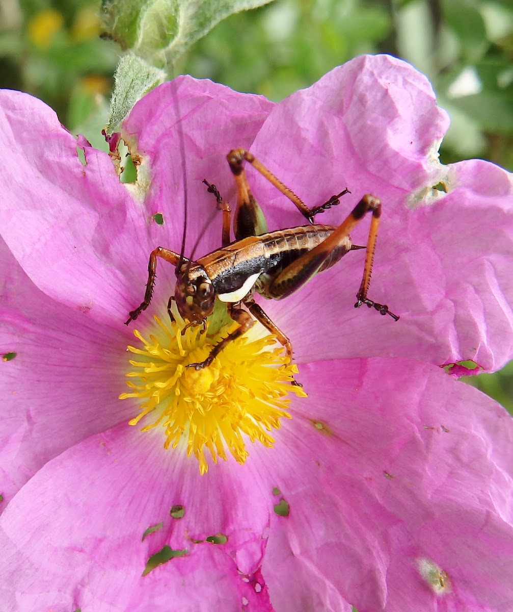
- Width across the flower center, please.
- about 1.3 cm
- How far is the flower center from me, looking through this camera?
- about 6.7 cm
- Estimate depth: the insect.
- about 6.7 cm
